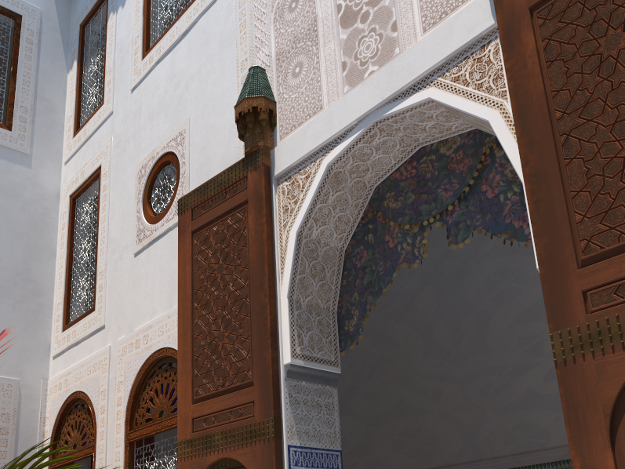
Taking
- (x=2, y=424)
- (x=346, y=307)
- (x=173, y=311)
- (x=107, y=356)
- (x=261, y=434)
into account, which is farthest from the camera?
(x=2, y=424)

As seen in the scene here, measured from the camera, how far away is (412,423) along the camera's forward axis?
4880mm

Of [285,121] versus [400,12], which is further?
[285,121]

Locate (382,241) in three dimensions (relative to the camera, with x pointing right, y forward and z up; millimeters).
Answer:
(274, 2746, -29)

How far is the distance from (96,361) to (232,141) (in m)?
1.48

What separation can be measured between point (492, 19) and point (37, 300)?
11.0 feet

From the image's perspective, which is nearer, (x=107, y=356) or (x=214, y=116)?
(x=214, y=116)

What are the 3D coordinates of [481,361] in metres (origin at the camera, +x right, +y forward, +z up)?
(1.14, 4.61, -0.86)

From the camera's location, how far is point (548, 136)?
6.16 ft

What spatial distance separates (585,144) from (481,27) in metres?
0.62

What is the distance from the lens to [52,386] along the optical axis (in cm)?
414

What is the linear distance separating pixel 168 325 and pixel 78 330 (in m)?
1.07

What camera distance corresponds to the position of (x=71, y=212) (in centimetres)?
459

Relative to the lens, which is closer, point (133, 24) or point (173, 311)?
point (173, 311)

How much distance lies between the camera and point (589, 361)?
5.24ft

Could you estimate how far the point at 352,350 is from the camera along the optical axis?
5544 mm

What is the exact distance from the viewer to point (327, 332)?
269 centimetres

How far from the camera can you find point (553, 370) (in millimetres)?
4202

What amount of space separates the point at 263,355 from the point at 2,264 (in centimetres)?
254

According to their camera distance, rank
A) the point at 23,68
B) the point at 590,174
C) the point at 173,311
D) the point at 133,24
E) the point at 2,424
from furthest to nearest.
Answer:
the point at 23,68
the point at 133,24
the point at 2,424
the point at 173,311
the point at 590,174

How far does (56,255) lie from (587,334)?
3813mm

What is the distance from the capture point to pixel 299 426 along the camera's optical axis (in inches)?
96.9

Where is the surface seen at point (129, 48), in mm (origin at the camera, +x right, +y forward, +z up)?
(-1131, 4464, 1132)
